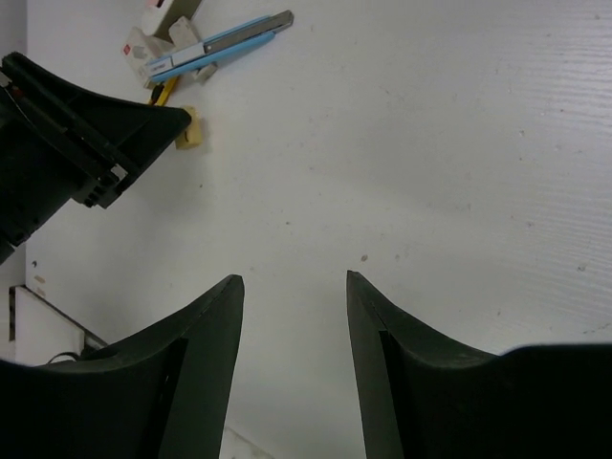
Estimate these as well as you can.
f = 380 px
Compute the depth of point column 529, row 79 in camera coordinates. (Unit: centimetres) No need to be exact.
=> 21
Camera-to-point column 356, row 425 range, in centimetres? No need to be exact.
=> 29
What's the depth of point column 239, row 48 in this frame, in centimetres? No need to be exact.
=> 30
